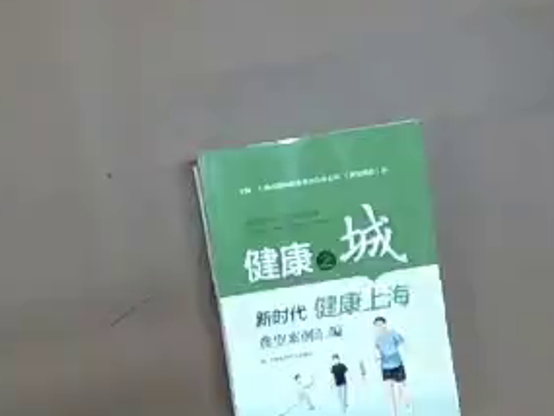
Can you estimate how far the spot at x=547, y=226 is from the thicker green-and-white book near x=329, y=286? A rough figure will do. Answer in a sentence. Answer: The distance separating the thicker green-and-white book near x=329, y=286 and the spot at x=547, y=226 is roughly 199 millimeters.
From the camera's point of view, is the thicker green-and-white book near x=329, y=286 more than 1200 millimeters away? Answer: No.
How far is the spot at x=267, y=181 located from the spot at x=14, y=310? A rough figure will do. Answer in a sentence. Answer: A straight line from the spot at x=267, y=181 to the spot at x=14, y=310 would be 234 millimeters long.
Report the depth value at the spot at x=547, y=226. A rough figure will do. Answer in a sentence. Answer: From where the picture was taken, the spot at x=547, y=226 is about 642 millimeters away.
